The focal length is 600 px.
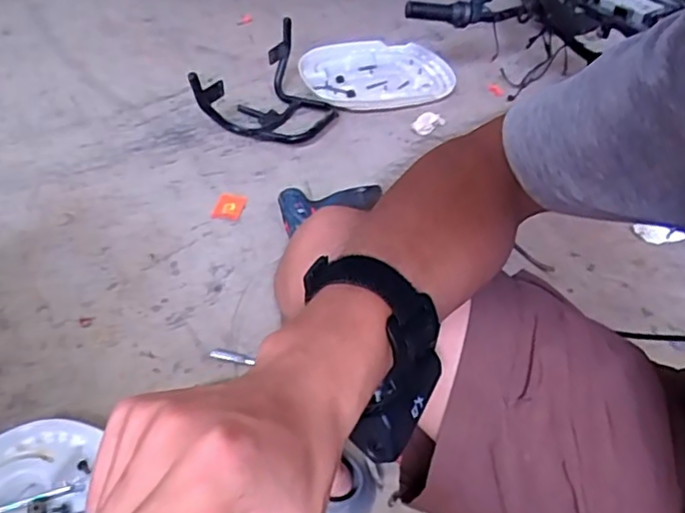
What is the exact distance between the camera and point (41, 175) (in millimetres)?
1149

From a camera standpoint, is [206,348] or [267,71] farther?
[267,71]

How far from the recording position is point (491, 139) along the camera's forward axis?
37.8 cm

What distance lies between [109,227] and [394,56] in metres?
0.875

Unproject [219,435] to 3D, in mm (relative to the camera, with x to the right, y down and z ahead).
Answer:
(-40, 58, 195)

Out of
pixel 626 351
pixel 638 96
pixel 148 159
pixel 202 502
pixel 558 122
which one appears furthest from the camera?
pixel 148 159

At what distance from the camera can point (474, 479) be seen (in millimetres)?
416

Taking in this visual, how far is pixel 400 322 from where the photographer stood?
296 mm

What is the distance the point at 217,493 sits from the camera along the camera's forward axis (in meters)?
0.187

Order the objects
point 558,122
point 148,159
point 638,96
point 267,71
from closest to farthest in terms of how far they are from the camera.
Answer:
point 638,96 < point 558,122 < point 148,159 < point 267,71

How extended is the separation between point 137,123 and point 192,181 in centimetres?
23.5

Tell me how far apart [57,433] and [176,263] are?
0.349m

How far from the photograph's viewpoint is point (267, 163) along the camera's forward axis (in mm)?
1231

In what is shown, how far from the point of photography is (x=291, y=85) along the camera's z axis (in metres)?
1.483

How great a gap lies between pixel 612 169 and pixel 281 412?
224 millimetres

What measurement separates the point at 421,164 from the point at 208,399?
0.225 meters

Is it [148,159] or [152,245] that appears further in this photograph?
[148,159]

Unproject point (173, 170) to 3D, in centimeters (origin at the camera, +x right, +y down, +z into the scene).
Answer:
(-33.3, -16.9, 118.5)

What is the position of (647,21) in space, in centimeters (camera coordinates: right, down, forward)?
(54.8, -42.2, 108.0)

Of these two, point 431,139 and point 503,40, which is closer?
point 431,139

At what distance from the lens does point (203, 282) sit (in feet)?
3.226

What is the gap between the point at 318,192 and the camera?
1163 mm

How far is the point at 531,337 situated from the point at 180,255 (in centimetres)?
75.0
